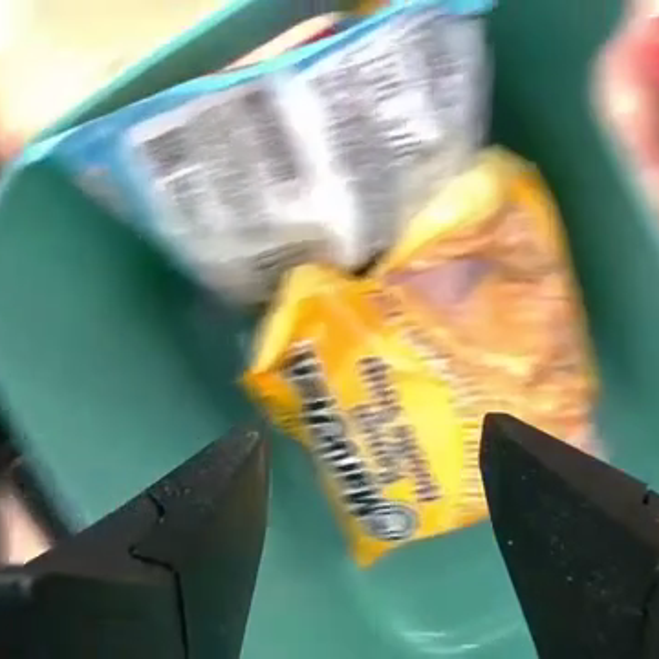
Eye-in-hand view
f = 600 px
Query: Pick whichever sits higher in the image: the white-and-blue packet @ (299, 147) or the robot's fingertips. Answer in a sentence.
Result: In the image, the white-and-blue packet @ (299, 147) appears higher than the robot's fingertips.
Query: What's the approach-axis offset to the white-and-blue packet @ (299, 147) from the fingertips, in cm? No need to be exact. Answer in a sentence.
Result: Looking down the gripper's axis, the fingertips are behind the white-and-blue packet @ (299, 147) by 6 cm.
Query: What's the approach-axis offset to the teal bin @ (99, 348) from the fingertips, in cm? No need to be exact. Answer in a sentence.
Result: Looking down the gripper's axis, the fingertips are behind the teal bin @ (99, 348) by 8 cm.
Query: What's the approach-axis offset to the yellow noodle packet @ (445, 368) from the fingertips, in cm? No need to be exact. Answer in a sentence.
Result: Looking down the gripper's axis, the fingertips are behind the yellow noodle packet @ (445, 368) by 10 cm.
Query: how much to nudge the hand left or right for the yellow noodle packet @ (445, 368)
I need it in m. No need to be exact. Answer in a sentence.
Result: Taken left-right from the claw, the yellow noodle packet @ (445, 368) is located 0.03 m to the right.
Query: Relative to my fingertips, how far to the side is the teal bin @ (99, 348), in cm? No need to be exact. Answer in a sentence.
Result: The off-center distance of the teal bin @ (99, 348) from the gripper centerline is 8 cm to the left.
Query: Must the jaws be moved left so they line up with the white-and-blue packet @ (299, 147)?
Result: yes
